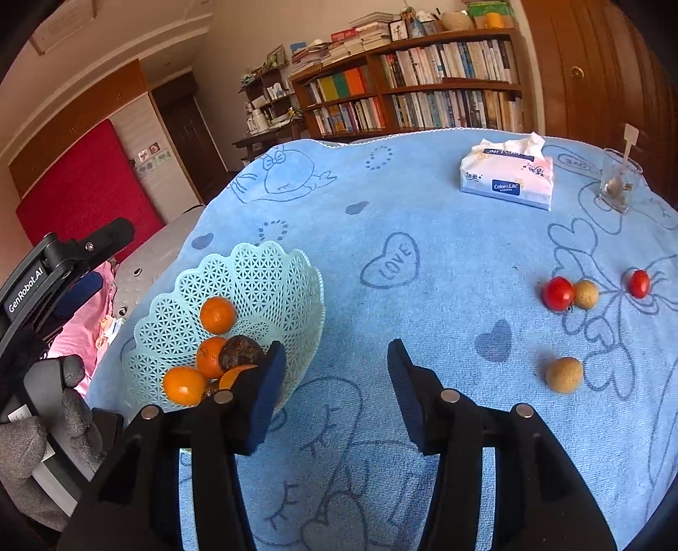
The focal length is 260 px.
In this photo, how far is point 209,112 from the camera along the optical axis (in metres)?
3.875

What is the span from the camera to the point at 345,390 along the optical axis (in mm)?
181

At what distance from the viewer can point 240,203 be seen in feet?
1.329

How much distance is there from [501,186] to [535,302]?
164 millimetres

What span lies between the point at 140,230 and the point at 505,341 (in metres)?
3.453

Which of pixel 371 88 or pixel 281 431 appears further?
pixel 371 88

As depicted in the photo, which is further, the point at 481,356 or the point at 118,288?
the point at 118,288

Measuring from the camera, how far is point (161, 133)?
8.249 feet

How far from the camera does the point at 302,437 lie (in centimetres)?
15.9

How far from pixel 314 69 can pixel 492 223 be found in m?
1.766

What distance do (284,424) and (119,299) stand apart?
175.1 cm

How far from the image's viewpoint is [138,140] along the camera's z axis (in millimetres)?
2319

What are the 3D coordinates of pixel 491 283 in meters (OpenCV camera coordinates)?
(0.138, 0.004, 0.204)

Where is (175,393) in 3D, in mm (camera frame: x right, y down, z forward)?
(-138, 98, 176)

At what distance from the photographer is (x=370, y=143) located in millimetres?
487

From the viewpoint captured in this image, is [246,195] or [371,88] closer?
[246,195]

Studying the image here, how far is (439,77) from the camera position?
93.2 cm
